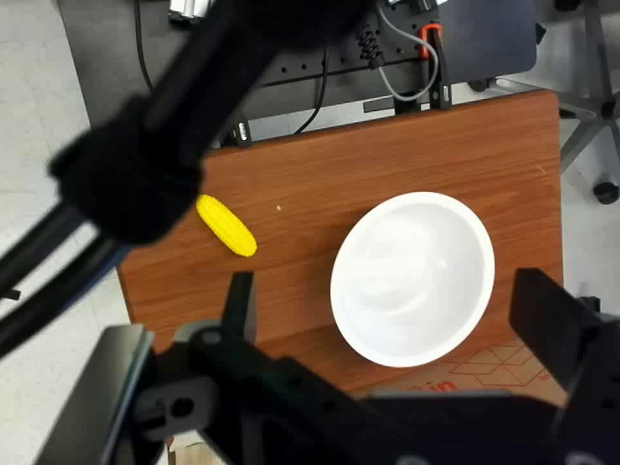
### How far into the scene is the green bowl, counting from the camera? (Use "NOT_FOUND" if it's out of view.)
NOT_FOUND

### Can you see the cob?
Yes

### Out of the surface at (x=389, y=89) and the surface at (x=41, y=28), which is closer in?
The surface at (x=389, y=89)

